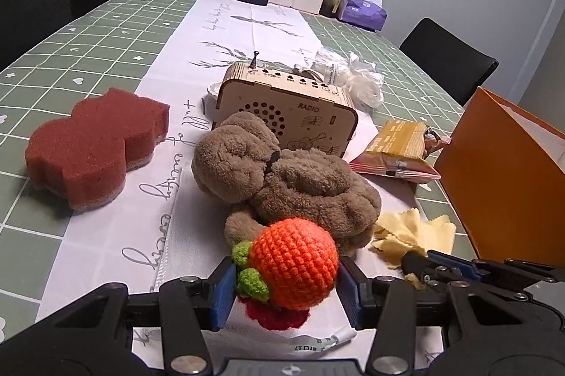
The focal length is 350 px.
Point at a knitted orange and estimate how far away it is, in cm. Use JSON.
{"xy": [295, 254], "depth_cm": 13.1}
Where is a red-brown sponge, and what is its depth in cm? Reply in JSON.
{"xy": [80, 157], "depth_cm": 19.4}
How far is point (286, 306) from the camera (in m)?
0.136
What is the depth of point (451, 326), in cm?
8.2
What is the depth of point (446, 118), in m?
0.568
